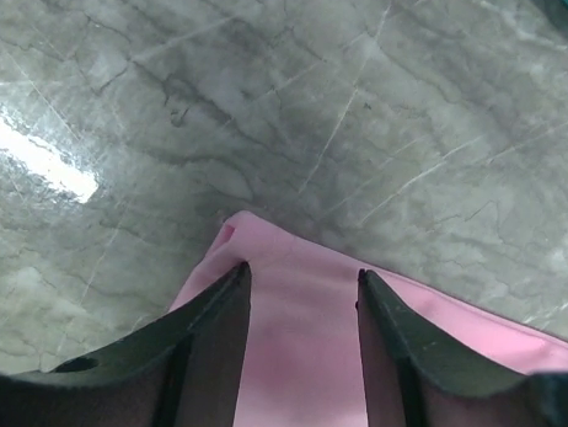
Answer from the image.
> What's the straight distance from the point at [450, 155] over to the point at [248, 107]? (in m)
0.067 m
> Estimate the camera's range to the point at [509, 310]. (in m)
0.184 m
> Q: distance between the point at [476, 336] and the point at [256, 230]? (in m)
0.101 m
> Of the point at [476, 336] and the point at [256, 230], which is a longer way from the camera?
The point at [476, 336]
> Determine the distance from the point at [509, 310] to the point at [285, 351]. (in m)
0.090 m
